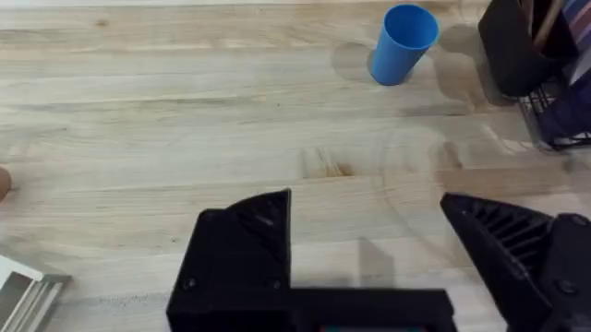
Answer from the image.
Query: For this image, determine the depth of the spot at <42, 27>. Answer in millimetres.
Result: 543
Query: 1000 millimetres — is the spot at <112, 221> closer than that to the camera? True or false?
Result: true
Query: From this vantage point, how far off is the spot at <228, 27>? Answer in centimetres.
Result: 56.2
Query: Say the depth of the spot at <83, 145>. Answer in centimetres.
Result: 48.1
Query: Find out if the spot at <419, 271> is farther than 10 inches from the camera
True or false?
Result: true
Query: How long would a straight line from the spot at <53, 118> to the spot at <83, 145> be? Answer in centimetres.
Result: 6.6
